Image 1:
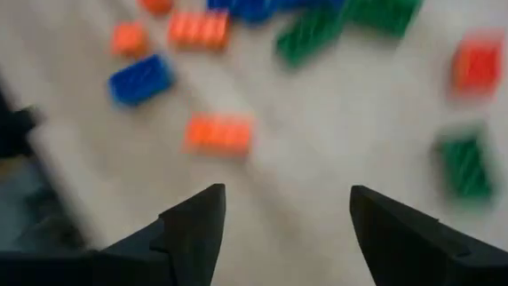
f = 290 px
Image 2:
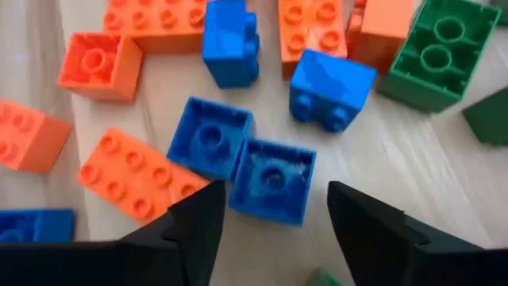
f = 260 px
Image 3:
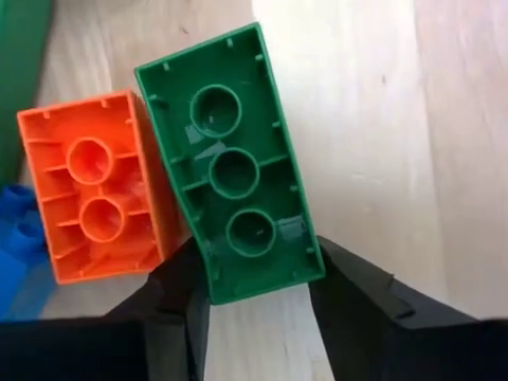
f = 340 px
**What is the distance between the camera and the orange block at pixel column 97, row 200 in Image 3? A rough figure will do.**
8 centimetres

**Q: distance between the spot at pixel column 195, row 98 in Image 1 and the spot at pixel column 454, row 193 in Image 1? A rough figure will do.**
26 centimetres

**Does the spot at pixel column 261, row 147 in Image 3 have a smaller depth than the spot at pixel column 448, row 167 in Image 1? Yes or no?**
Yes

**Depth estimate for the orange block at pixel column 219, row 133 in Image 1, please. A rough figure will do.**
28 centimetres

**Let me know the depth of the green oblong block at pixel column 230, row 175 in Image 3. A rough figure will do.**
9 centimetres

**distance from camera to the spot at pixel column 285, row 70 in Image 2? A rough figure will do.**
13 centimetres

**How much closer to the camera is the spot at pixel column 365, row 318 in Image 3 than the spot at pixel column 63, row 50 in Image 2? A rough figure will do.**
9 centimetres

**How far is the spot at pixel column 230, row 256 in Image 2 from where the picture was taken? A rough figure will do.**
12 centimetres

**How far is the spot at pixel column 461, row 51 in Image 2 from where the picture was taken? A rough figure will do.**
12 centimetres

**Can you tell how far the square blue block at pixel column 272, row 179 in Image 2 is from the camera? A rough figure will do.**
12 centimetres

